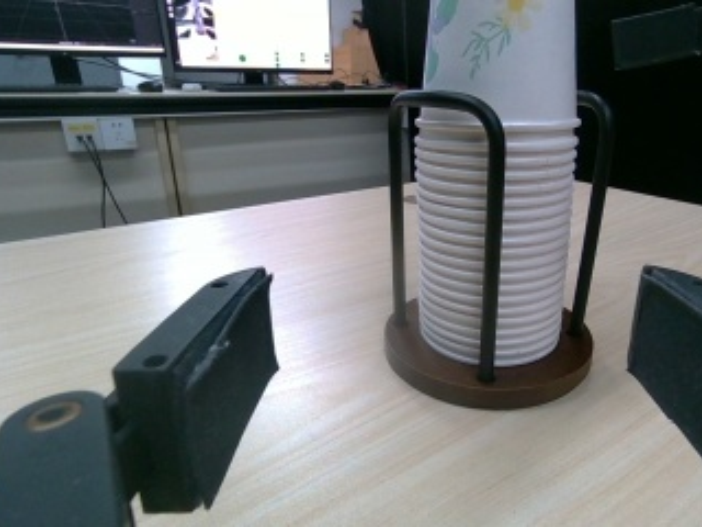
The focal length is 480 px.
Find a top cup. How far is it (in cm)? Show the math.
Pixel: (501, 53)
Endpoints: (426, 62), (573, 62)
Size in the image = 573 - 426 = 147 px
Physical size ~ 5.9 cm
Distance from the camera = focal length * physical size / size in the image = 480 * 5.9 / 147 = 19.3 cm
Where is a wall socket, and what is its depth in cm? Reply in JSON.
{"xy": [106, 130], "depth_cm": 128.0}
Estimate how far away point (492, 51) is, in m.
0.178
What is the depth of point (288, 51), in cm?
176.7
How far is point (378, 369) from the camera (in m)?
0.236
